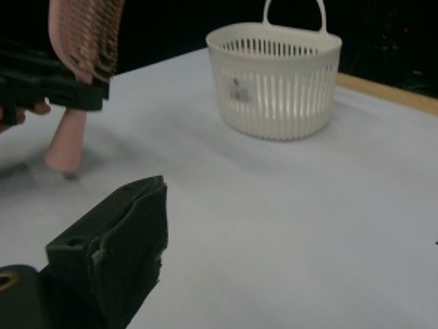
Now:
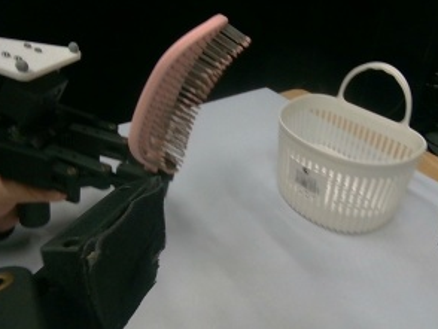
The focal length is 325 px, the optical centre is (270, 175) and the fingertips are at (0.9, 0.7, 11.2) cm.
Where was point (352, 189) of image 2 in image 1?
[280, 90]
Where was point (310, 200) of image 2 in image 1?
[247, 112]
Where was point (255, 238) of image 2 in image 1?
[201, 155]
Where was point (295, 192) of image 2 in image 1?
[233, 110]
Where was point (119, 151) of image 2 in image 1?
[52, 72]
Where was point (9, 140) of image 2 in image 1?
out of view
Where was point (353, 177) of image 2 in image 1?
[278, 77]
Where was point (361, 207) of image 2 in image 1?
[292, 109]
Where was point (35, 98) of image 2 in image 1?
out of view
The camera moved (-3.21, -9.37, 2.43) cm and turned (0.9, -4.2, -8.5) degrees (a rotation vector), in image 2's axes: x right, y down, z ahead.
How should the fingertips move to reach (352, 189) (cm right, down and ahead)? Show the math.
Same point in image 1: (280, 90)
Lens distortion: small
Corrected for the turn = (280, 90) rotated by (-0.9, 4.2, 8.5) degrees = (316, 99)
Parallax in y = 99 - 189 = -90 px
Pixels from centre = 99 - 175 = -76 px
Depth = (focal length * move down - pixels from centre * move ahead) / parallax = (325 * (-9.37) - (-76) * 2.43) / (-90) = (-3045.25 - (-184.68)) / (-90) = -2860.57 / (-90) = 31.8 cm
Right of the camera = (x - centre x) * depth / focal length = (352 - 270) * 31.8 / 325 = 8.0 cm
Down from the camera = (y - centre y) * depth / focal length = (189 - 175) * 31.8 / 325 = 1.4 cm
Offset = (right, down, depth) - fingertips = (8.0, 1.4, 31.8) - (0.9, 0.7, 11.2) = (7.1, 0.7, 20.6) cm
Is that point where the fingertips would close? no
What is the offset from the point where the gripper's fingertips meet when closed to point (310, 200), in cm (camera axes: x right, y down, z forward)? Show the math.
Same point in image 1: (247, 112)
Lens distortion: small
Corrected for the turn = (247, 112) rotated by (-0.9, 4.2, 8.5) degrees = (280, 116)
Parallax in y = 116 - 200 = -84 px
Pixels from centre = 116 - 175 = -59 px
Depth = (focal length * move down - pixels from centre * move ahead) / parallax = (325 * (-9.37) - (-59) * 2.43) / (-84) = (-3045.25 - (-143.37)) / (-84) = -2901.88 / (-84) = 34.5 cm
Right of the camera = (x - centre x) * depth / focal length = (310 - 270) * 34.5 / 325 = 4.2 cm
Down from the camera = (y - centre y) * depth / focal length = (200 - 175) * 34.5 / 325 = 2.7 cm
Offset = (right, down, depth) - fingertips = (4.2, 2.7, 34.5) - (0.9, 0.7, 11.2) = (3.3, 2.0, 23.3) cm
Is that point where the fingertips would close? no
